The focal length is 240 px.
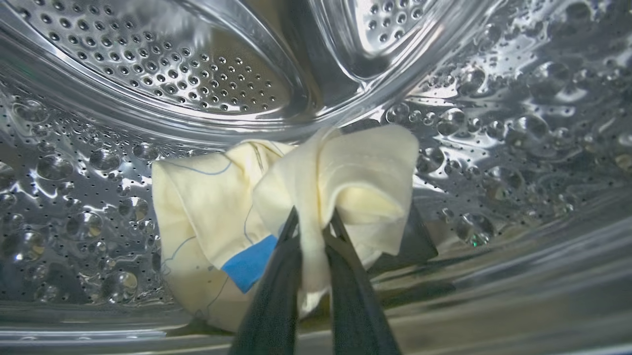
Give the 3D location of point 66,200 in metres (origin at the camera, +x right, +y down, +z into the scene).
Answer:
(-0.220, 0.026, 0.198)

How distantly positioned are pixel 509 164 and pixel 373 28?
0.589ft

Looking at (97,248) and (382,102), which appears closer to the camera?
(97,248)

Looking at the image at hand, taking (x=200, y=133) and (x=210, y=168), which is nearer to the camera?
(x=210, y=168)

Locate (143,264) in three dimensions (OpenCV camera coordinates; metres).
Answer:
(-0.150, 0.081, 0.200)

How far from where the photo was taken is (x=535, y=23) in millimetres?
175

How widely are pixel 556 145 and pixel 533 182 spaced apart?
0.029 m

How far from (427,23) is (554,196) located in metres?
0.197

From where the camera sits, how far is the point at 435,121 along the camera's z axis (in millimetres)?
237

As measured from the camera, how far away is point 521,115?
178mm

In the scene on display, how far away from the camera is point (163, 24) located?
0.224m

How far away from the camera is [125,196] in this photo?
0.227m

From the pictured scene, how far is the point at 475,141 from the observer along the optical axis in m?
0.202

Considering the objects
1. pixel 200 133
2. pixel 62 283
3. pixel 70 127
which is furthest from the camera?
pixel 200 133

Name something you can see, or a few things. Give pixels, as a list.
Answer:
- cream-yellow clothes (346, 168)

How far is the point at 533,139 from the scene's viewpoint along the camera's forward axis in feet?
0.552

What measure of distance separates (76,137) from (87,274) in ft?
0.449

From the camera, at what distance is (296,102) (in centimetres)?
30.1
